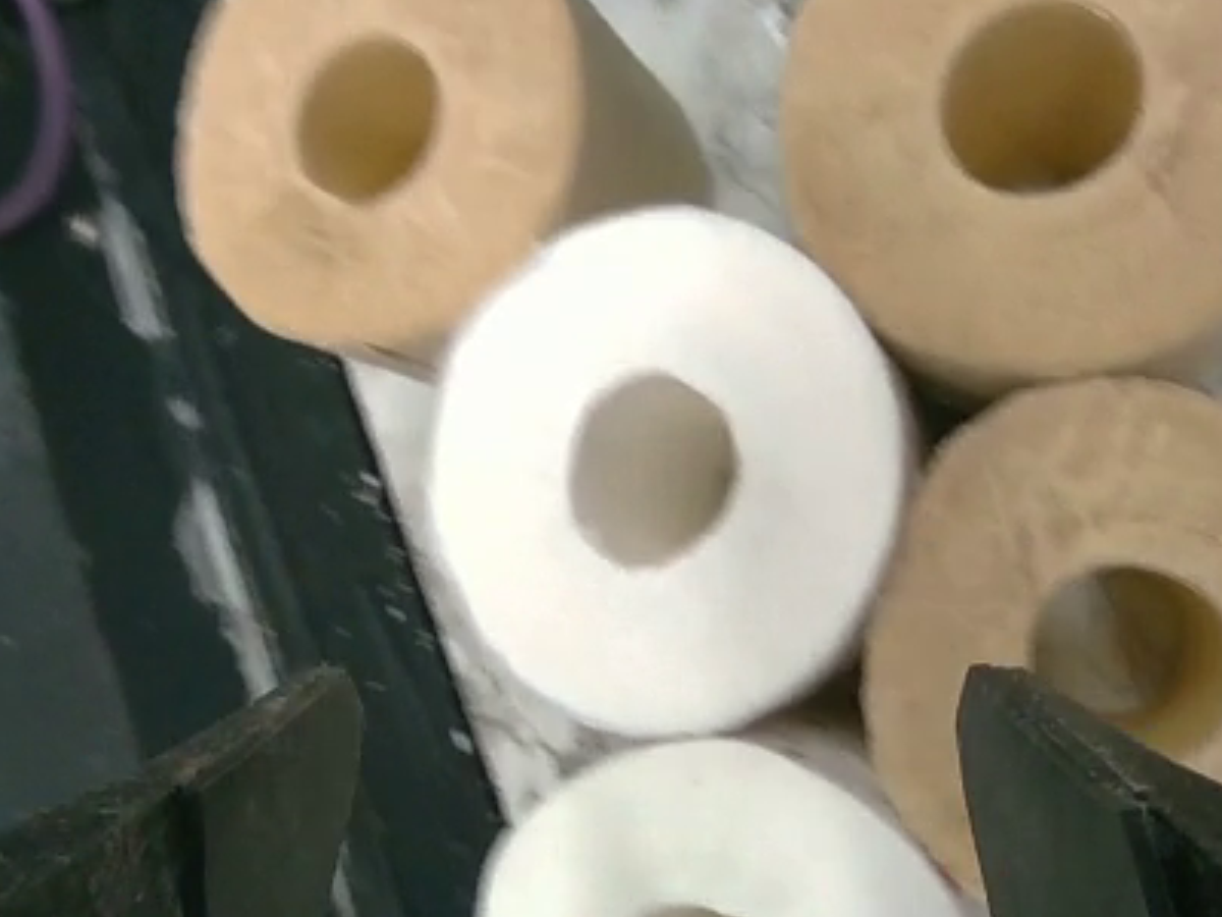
If the white roll at (667,475) tows the tan roll at (410,105) behind it, which way is the pair heading in the image, left or right?
[A] right
[B] left
-> A
If a sheet slid horizontally across the camera's lens and covered the white roll at (667,475) before the tan roll at (410,105), which side did it come in from, left or right?
[A] right
[B] left
-> A
